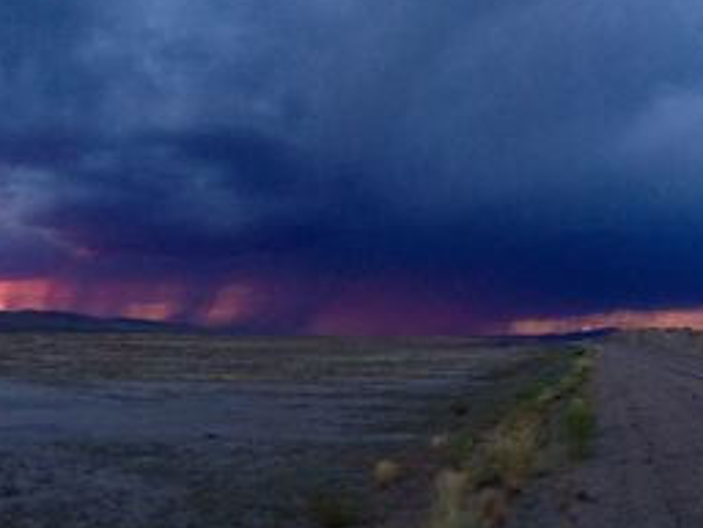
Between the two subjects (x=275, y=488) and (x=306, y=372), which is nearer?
(x=275, y=488)

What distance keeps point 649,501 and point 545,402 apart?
912 inches

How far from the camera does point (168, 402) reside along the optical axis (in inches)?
1598

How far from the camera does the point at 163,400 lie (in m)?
41.8

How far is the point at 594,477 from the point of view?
1774 cm

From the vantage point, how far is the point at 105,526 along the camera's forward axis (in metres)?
17.1

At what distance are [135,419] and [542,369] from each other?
43.9 meters

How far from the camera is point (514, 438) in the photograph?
22872 mm

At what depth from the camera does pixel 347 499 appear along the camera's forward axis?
1952 cm

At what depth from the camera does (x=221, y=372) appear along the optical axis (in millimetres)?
64736

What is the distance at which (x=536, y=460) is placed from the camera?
2015cm

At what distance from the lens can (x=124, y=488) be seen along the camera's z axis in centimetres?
2068

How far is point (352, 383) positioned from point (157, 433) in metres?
27.9

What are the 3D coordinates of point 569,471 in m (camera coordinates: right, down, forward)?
(3.49, 3.34, 18.79)

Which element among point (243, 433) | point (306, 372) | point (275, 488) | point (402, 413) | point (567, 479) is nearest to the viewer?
point (567, 479)

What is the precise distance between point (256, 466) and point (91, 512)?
21.3 feet

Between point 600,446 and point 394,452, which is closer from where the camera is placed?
point 600,446

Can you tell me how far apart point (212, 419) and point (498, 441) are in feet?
46.4

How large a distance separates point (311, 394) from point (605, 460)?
28.7m

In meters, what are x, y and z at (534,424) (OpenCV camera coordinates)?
(4.26, 3.77, 27.39)

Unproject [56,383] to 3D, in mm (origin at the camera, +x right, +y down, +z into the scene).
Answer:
(-12694, 5139, 49143)

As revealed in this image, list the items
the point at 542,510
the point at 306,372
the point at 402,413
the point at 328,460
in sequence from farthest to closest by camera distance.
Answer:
1. the point at 306,372
2. the point at 402,413
3. the point at 328,460
4. the point at 542,510

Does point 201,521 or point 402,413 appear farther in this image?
point 402,413
